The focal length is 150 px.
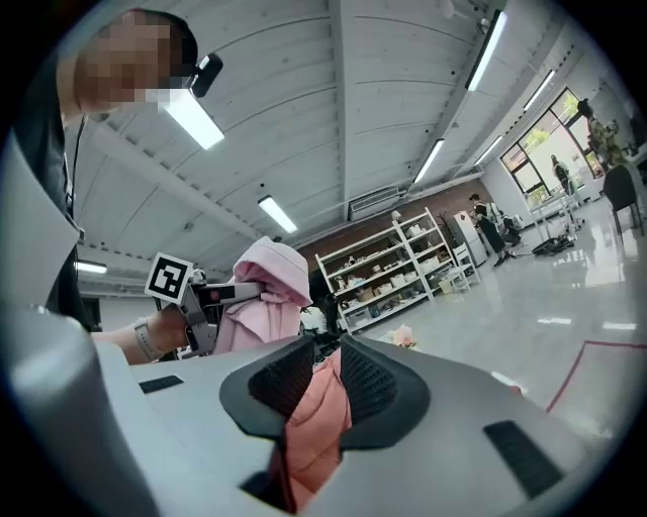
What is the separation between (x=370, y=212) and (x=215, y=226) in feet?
12.874

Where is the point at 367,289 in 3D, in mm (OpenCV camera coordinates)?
(983, 705, 3528)

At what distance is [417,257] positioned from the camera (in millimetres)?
3517

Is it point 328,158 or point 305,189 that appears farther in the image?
point 305,189

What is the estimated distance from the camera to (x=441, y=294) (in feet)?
10.561

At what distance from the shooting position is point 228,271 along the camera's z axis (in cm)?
452.8

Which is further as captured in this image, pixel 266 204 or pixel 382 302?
pixel 382 302

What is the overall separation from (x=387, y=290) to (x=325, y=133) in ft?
11.058

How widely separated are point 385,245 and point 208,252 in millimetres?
4719

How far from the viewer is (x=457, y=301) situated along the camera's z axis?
8.113ft

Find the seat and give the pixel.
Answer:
(314, 424)

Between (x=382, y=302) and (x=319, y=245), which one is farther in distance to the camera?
(x=319, y=245)

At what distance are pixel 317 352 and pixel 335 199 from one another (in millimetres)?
3528

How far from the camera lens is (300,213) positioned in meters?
3.476

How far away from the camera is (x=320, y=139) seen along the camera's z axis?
1.817 meters

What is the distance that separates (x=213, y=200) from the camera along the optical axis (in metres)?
1.973

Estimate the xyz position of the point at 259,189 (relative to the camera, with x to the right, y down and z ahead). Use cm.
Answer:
(-109.7, -115.8, 224.5)

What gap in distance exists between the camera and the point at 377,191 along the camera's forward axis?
363.1 centimetres
